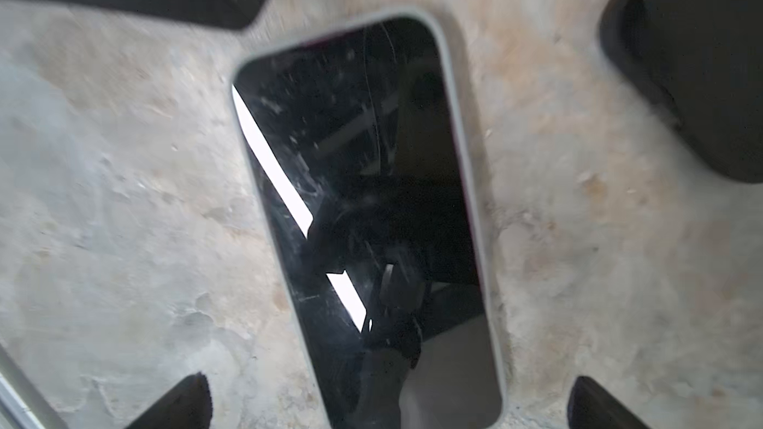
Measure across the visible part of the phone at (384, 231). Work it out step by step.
Actual size ≈ 7.4 cm
Edge pixels: (278, 256), (477, 210)
Apparent size = √((477 - 278)² + (256 - 210)²) = 204 px
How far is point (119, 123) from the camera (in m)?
0.142
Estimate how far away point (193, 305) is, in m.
0.156
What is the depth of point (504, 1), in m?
0.118
